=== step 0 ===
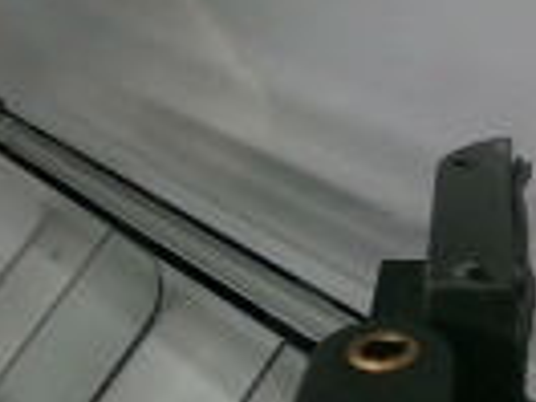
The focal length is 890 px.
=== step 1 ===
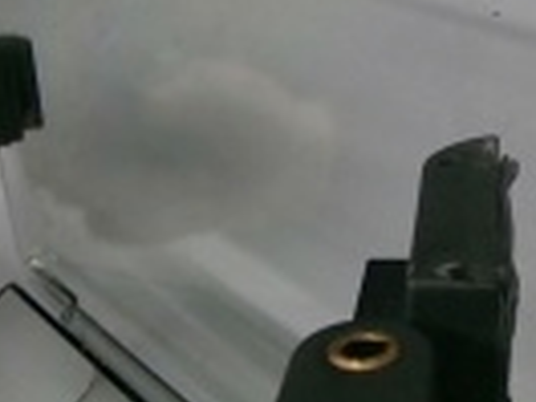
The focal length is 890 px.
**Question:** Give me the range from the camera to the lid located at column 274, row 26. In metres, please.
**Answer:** approximately 0.138m

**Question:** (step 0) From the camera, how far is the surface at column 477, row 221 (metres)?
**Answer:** approximately 0.076m

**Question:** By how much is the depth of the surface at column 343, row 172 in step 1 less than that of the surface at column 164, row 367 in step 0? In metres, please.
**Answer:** 0.076m

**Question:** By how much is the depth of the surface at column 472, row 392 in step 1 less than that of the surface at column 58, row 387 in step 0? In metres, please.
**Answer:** 0.155m

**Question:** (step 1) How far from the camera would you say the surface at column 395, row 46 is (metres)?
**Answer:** approximately 0.107m

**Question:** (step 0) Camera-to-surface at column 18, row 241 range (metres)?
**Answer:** approximately 0.263m

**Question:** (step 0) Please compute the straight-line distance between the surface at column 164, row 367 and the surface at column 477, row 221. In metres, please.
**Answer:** approximately 0.144m

